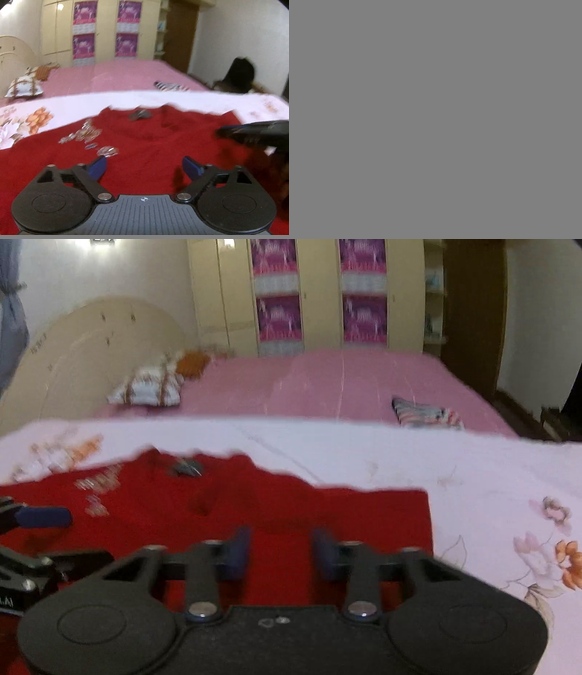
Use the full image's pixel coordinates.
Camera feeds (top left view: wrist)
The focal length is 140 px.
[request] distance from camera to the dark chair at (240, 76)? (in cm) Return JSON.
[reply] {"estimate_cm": 174.6}
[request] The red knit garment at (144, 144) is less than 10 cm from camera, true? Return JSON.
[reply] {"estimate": false}
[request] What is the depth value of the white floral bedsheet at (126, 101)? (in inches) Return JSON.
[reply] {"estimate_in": 11.6}
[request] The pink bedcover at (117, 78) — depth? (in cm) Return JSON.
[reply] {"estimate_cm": 104.7}
